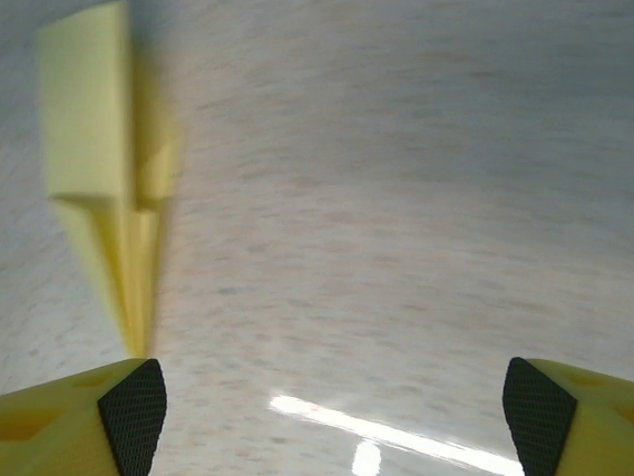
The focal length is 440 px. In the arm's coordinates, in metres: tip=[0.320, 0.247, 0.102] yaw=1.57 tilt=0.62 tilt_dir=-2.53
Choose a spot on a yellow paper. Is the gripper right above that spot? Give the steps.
Yellow paper: pixel (109, 136)
Where the gripper would land: (420, 311)
Gap right in the image ≈ -0.169 m
Gap up in the image ≈ 0.088 m
Image right, in the arm's axes = (cos(yaw), sin(yaw)) = (cos(1.57), sin(1.57)) = (0.001, 1.000)
Image up, in the arm's axes = (-sin(yaw), cos(yaw)) = (-1.000, 0.001)
Move = gap right × image right + gap up × image up = -0.169 × (0.001, 1.000) + 0.088 × (-1.000, 0.001) = (-0.088, -0.169) m
New position = tip + move = (0.320, 0.247) + (-0.088, -0.169) = (0.232, 0.078) m
Length of the move = √((-0.088)² + (-0.169)²) = 0.191 m
Lined up (within 0.02 m)? 0.191 ≥ 0.02, so no
